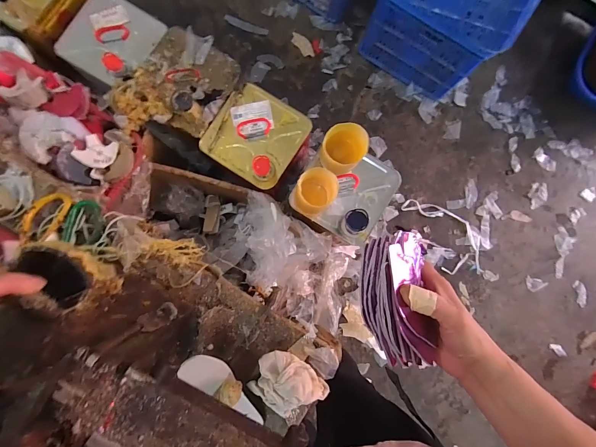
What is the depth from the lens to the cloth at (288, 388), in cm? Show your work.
Opposite edges: (262, 356), (313, 403)
Real size across the line of sight ≈ 9.9 cm
Size in the image = √((313 − 262)² + (403 − 356)²) = 69 px
Focal length ≈ 300 px
Depth = focal length × real size ÷ size in the image = 300 × 9.9 ÷ 69 = 43.0 cm
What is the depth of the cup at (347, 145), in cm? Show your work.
Opposite edges: (344, 122), (344, 174)
Real size across the line of sight ≈ 13.1 cm
Size in the image = 174 − 122 = 52 px
Depth = focal length × real size ÷ size in the image = 300 × 13.1 ÷ 52 = 75.6 cm
